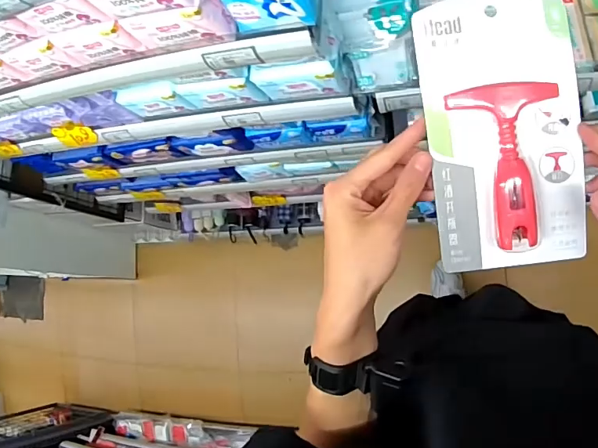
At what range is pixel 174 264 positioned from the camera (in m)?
1.84

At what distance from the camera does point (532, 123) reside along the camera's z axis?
0.34m

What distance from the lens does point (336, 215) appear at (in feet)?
1.22

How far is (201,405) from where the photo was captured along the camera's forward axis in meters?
1.75

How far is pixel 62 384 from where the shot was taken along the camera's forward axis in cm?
197.8

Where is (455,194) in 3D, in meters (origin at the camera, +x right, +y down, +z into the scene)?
(0.124, -0.022, 0.373)

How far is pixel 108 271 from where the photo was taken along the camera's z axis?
2004 millimetres

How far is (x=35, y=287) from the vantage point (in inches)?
83.77

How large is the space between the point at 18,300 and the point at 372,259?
242.5cm

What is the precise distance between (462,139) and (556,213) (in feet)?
0.33

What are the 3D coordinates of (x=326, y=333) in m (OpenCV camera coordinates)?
(0.021, 0.091, 0.398)

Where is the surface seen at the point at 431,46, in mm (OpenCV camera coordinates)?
(99, -135, 342)

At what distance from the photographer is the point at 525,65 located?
12.74 inches

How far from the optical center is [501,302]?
0.57 metres
